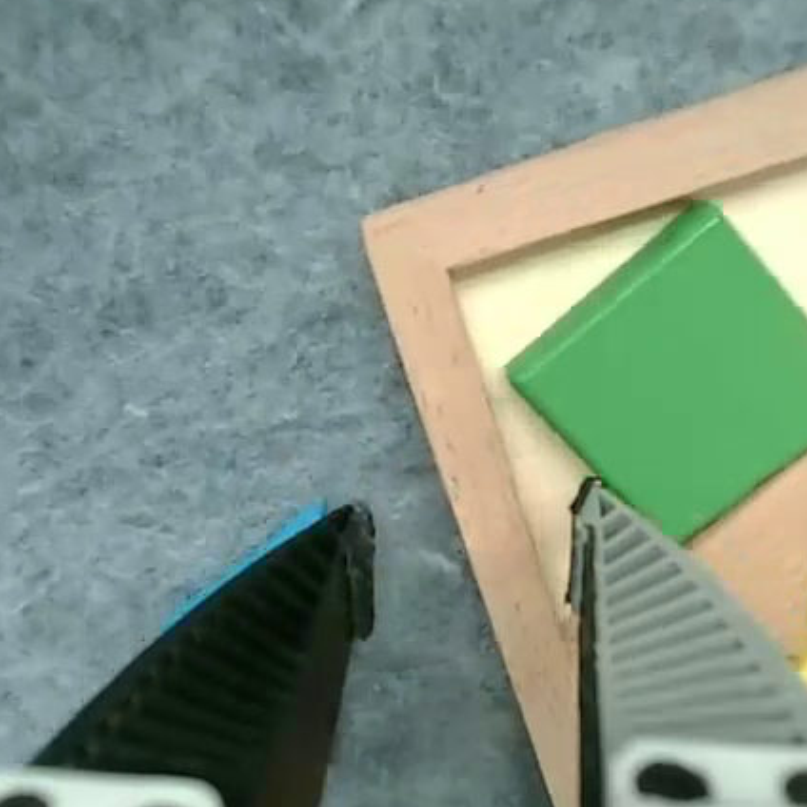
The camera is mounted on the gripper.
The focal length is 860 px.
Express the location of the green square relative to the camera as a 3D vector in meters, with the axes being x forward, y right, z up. (0.115, 0.036, 0.003)
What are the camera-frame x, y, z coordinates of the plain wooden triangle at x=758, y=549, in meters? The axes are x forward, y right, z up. (0.122, 0.048, -0.021)
